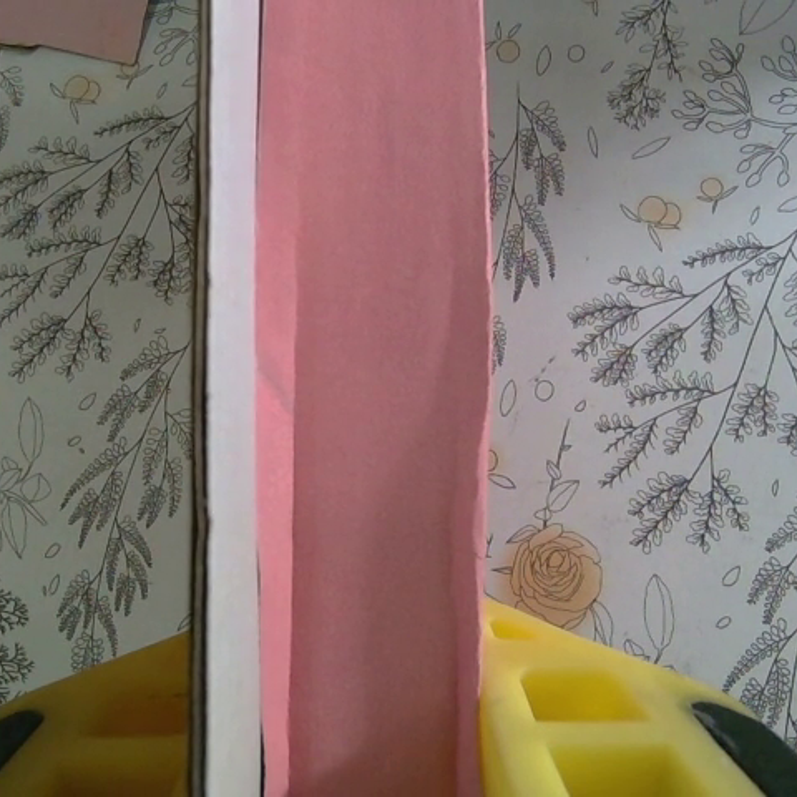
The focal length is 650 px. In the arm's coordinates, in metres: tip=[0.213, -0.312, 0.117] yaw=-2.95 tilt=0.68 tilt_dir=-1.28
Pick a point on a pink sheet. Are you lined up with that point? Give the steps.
Pink sheet: pixel (374, 261)
Going straight down, the gripper lands at: (365, 636)
Error right in the image ~ 0.004 m
Error up in the image ~ 0.043 m
Image right, in the arm's axes = (cos(yaw), sin(yaw)) = (cos(-2.95), sin(-2.95)) = (-0.982, -0.190)
Image up, in the arm's axes = (-sin(yaw), cos(yaw)) = (0.190, -0.982)
Move = error right * image right + error up * image up = 0.004 * (-0.982, -0.190) + 0.043 * (0.190, -0.982) = (0.004, -0.043) m
New position = tip + move = (0.213, -0.312) + (0.004, -0.043) = (0.217, -0.355) m
Length of the move = sqrt(0.004**2 + (-0.043)**2) = 0.043 m
Lined up (within 0.02 m)? 0.043 >= 0.02, so no
